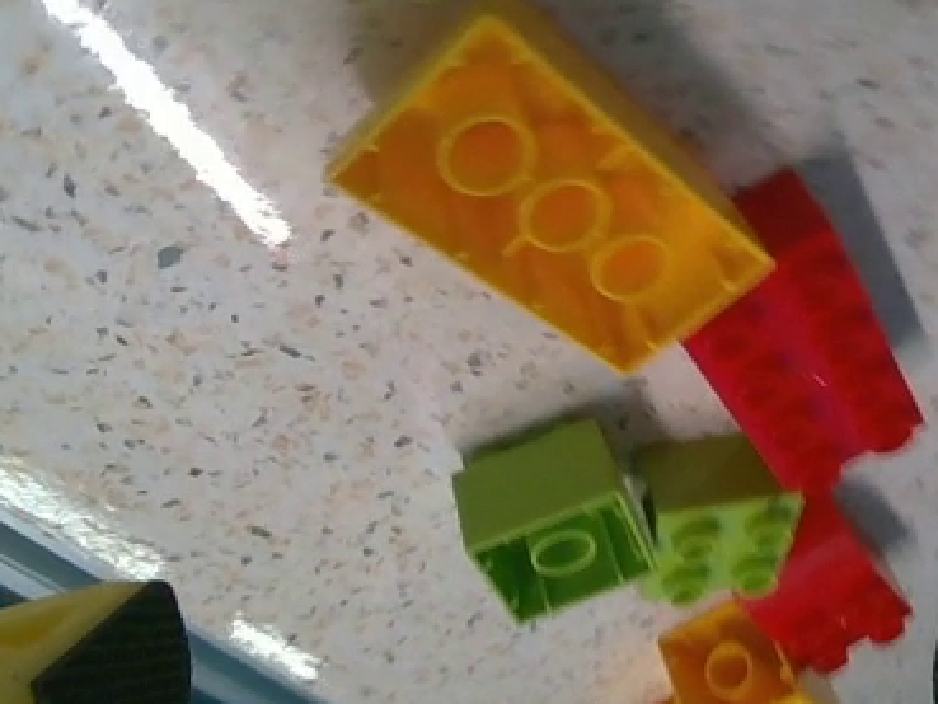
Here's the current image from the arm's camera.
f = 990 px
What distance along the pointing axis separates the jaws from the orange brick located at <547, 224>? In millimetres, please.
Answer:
~65 millimetres
